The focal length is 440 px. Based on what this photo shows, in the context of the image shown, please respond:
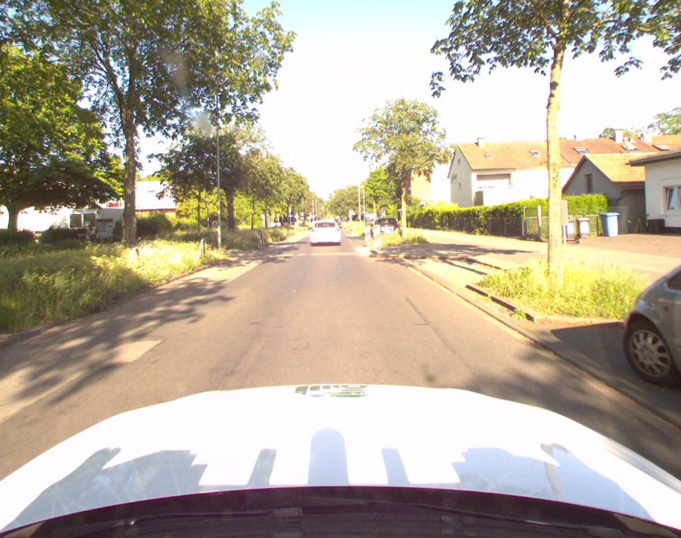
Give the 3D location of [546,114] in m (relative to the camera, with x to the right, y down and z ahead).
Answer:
(3.67, -2.73, 7.81)

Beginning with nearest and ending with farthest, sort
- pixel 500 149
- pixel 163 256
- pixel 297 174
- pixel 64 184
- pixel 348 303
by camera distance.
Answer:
1. pixel 348 303
2. pixel 163 256
3. pixel 64 184
4. pixel 500 149
5. pixel 297 174

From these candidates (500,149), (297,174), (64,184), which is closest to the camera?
(64,184)

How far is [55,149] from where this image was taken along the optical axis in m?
23.2

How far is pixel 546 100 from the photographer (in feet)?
25.3

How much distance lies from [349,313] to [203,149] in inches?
812

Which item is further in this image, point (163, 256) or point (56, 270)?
point (163, 256)

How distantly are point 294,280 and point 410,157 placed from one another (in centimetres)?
1316

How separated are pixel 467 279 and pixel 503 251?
19.3 ft

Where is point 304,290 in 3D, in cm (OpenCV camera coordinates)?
(-80, 43, 951)

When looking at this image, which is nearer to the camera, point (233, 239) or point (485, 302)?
point (485, 302)

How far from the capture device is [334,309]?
7.54 metres

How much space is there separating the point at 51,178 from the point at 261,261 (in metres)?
14.4

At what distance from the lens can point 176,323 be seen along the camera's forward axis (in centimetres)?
684

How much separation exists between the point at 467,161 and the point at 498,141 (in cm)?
559

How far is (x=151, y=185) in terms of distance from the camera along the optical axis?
63.1 metres

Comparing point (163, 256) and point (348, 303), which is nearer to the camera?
point (348, 303)

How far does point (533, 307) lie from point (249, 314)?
4.51 m

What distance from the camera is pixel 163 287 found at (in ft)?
36.1

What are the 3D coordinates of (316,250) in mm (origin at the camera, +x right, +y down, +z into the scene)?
(-1239, -951, 21558)

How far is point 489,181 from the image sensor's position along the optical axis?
45467mm

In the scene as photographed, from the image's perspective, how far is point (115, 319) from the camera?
7.29 meters

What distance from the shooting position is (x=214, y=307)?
8.07 meters
